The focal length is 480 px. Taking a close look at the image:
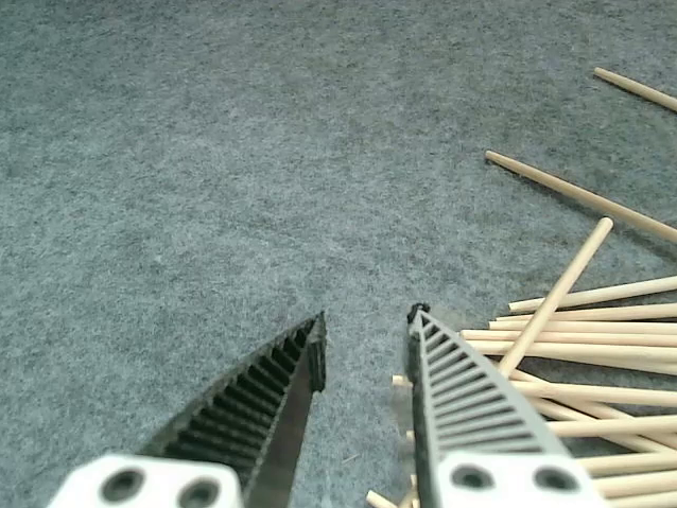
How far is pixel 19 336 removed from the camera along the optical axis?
0.205 metres

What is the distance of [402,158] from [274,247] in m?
0.085

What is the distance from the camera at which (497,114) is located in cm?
27.1

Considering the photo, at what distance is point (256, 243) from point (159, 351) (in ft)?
0.210

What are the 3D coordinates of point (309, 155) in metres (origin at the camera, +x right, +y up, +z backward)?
(-0.016, 0.053, -0.257)

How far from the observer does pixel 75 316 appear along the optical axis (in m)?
0.210

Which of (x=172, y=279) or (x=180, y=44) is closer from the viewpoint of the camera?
(x=172, y=279)

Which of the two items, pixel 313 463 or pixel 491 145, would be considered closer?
pixel 313 463

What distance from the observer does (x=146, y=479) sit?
73 mm

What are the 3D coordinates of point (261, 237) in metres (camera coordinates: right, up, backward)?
(-0.037, 0.008, -0.230)

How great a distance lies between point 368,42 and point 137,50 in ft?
0.488

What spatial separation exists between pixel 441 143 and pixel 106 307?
185mm

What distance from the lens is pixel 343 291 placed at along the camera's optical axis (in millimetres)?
220

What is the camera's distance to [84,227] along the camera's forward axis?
0.770 ft

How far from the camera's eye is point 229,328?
20.7 centimetres

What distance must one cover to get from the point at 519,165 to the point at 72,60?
28.0cm

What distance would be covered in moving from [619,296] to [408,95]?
15.3 centimetres

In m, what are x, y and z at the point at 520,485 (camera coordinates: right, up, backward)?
(0.029, -0.037, -0.078)

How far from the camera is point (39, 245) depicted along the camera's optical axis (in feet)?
0.754

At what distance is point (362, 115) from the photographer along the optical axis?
0.272 meters
